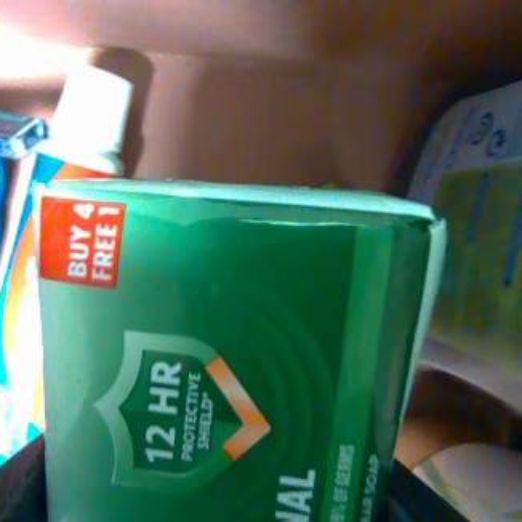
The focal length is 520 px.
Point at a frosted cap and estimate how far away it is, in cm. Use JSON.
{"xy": [88, 120], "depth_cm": 12.6}
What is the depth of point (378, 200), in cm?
6.1
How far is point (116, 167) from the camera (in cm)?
13.2
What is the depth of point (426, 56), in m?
0.13
